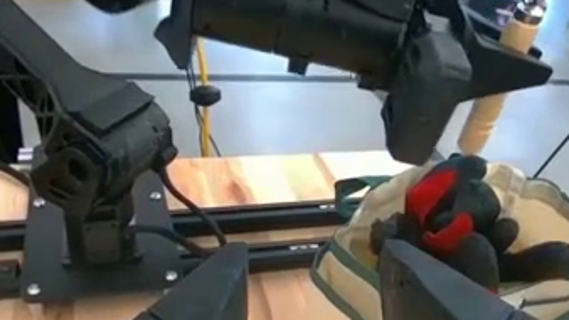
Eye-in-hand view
How far the fingers are from the bag seen at <564, 302>?
Answer:
It's 0.311 meters.
